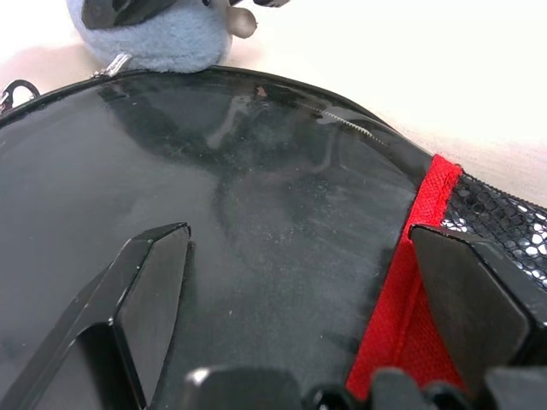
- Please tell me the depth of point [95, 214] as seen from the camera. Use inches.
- 4.6 in
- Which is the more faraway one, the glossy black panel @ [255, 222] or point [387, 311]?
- the glossy black panel @ [255, 222]
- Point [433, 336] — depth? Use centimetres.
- 8.7 cm
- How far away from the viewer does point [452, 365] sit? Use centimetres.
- 8.0 cm
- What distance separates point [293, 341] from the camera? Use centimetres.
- 9.1 cm
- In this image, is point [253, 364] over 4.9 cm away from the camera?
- yes
